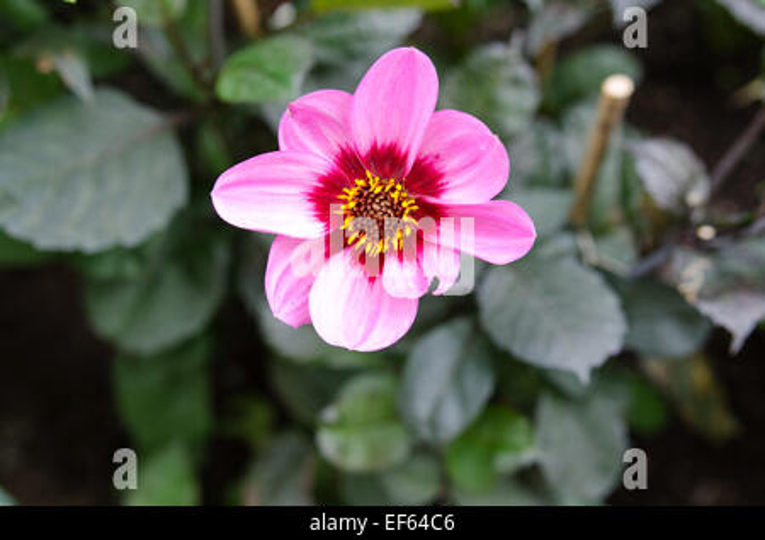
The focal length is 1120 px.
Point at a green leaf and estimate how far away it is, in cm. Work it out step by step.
Location: (551, 313)
Edge pixels: (480, 287), (623, 338)
Apparent size = √((623 - 480)² + (338 - 287)²) = 152 px
Physical size ≈ 5.2 cm
Depth = focal length × physical size / apparent size = 1120 × 5.2 / 152 = 38.3 cm
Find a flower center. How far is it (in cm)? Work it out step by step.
Location: (378, 214)
Edge pixels: (369, 172), (383, 252)
Apparent size = √((383 - 369)² + (252 - 172)²) = 81 px
Physical size ≈ 2.3 cm
Depth = focal length × physical size / apparent size = 1120 × 2.3 / 81 = 31.8 cm
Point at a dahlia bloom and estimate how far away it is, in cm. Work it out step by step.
Location: (373, 204)
Edge pixels: (267, 282), (485, 126)
Apparent size = √((485 - 267)² + (282 - 126)²) = 268 px
Physical size ≈ 7.1 cm
Depth = focal length × physical size / apparent size = 1120 × 7.1 / 268 = 29.7 cm
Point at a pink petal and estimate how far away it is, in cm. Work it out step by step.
Location: (395, 102)
Edge pixels: (364, 155), (415, 50)
Apparent size = √((415 - 364)² + (155 - 50)²) = 117 px
Physical size ≈ 3.0 cm
Depth = focal length × physical size / apparent size = 1120 × 3.0 / 117 = 28.7 cm
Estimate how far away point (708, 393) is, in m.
0.498
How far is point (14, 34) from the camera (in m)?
0.425
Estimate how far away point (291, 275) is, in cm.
30.0
